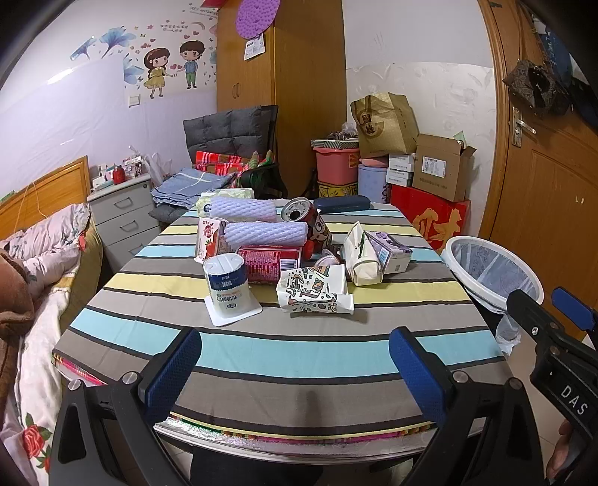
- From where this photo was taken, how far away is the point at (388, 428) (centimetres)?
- ~13.1 cm
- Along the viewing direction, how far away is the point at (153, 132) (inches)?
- ~46.4 in
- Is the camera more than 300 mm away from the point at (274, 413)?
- No
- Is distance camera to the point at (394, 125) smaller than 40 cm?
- No
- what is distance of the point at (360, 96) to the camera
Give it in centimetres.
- ~107.8 cm
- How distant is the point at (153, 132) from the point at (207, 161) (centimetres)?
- ~75.7 cm
